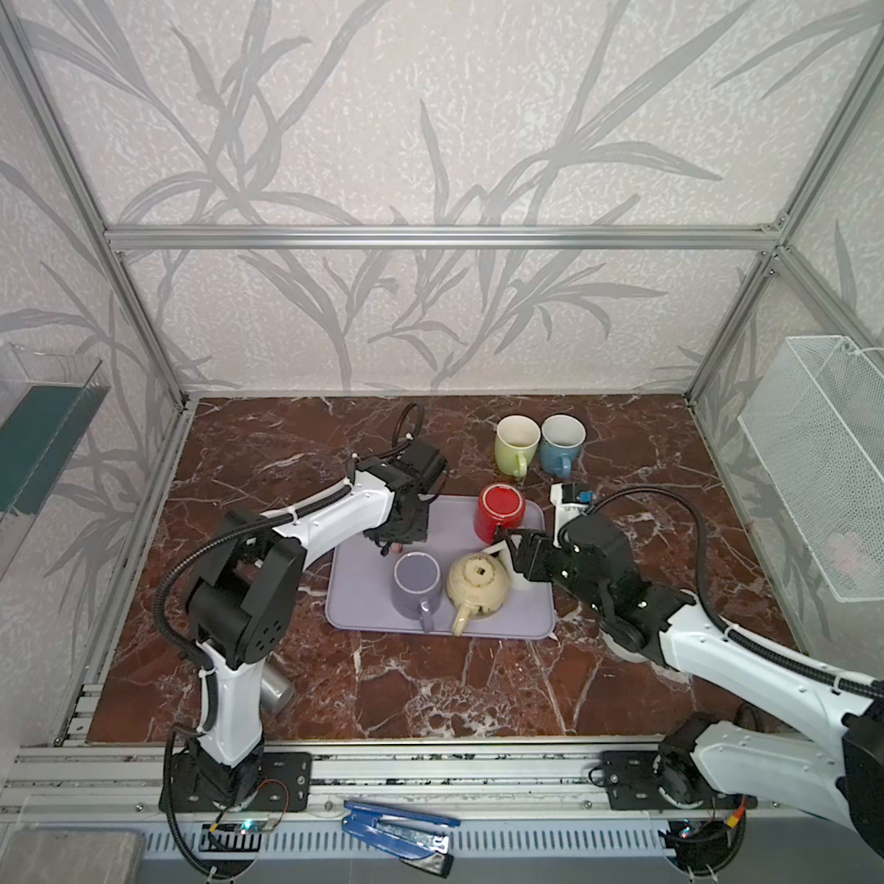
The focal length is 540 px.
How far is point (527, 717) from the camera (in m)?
0.811
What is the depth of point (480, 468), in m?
1.115
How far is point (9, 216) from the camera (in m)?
0.772
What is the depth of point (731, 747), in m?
0.607
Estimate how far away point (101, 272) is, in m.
0.986
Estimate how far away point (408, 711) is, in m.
0.814
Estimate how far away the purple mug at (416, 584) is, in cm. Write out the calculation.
Opposite edges: (416, 550), (416, 618)
True span: about 10.5 cm
Span in the image = 618 - 550 = 68 px
Depth = focal length * true span / span in the image = 540 * 10.5 / 68 = 83.4 cm
